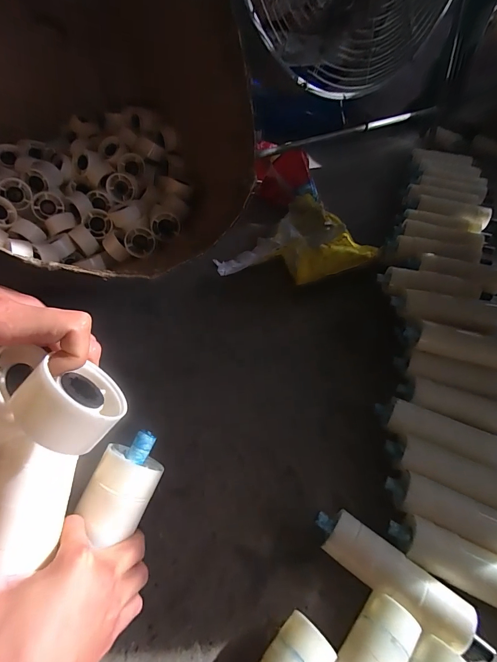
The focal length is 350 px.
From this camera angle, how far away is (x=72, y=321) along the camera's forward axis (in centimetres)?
20.3

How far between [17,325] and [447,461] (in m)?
0.61

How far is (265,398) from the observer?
64.1 centimetres

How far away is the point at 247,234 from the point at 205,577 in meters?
0.80

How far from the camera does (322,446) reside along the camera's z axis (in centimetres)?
59.7

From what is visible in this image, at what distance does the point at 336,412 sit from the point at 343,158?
1.14 meters

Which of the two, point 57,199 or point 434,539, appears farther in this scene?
point 57,199

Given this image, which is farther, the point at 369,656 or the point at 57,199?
the point at 57,199

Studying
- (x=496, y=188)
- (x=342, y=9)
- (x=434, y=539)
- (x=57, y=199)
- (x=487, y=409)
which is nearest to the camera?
(x=434, y=539)

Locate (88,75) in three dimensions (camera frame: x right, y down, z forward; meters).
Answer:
(-0.338, -0.537, 0.711)

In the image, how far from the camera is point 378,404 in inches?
24.63

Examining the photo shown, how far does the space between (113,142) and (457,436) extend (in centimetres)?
91.0

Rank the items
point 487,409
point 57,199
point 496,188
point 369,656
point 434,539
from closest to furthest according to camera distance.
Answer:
point 369,656 → point 434,539 → point 487,409 → point 57,199 → point 496,188

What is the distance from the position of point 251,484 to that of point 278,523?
0.07 metres

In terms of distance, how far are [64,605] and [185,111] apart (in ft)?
2.90

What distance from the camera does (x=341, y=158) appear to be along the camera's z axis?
1.38m

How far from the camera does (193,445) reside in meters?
0.60

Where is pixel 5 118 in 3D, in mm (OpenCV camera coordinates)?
(-551, -480, 753)

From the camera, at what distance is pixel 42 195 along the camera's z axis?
2.285ft

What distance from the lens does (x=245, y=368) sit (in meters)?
0.68

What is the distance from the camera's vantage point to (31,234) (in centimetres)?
65.8

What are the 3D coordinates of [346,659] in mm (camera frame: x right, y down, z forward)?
(109, 372, 395)
